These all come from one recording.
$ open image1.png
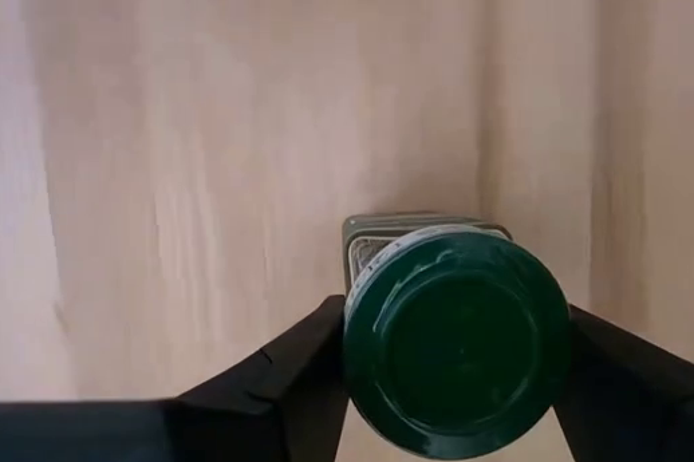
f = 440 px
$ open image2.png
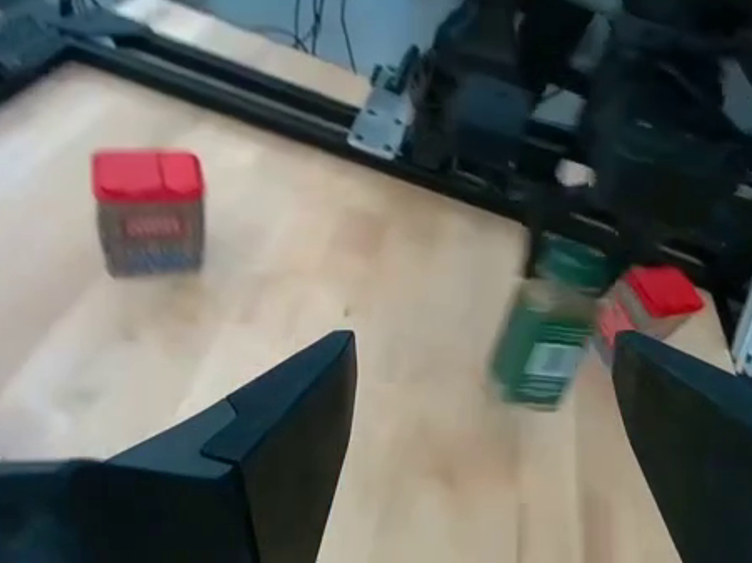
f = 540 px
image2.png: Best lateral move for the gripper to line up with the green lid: right.
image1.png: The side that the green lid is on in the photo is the right.
